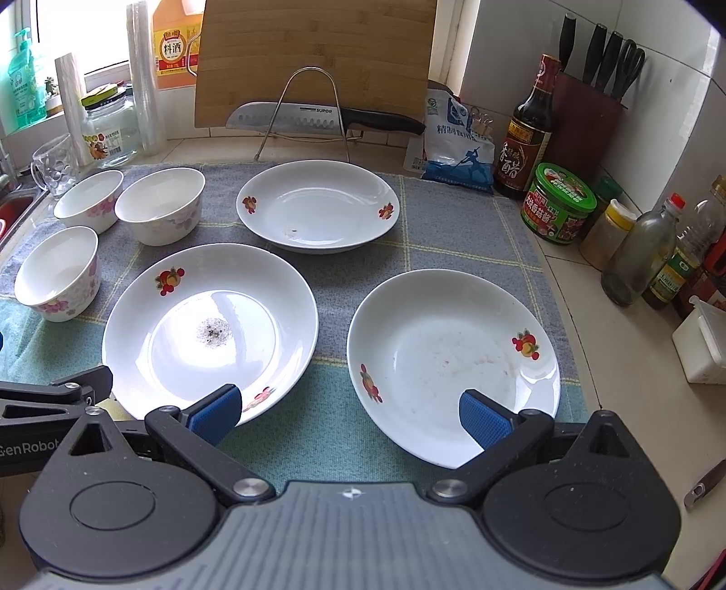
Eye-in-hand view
The far-middle bowl at [159, 204] has a depth from the camera of 35 centimetres.
The large soiled plate at [209, 331] appears at a camera distance of 27 centimetres.
The direct distance between the far-middle bowl at [159, 204] and point [475, 277] works out to 37 centimetres.
Looking through the camera, point [266, 375] is about 25 centimetres away.
In the real scene, point [372, 31] and the large soiled plate at [209, 331] are separated by 46 centimetres, point to point.
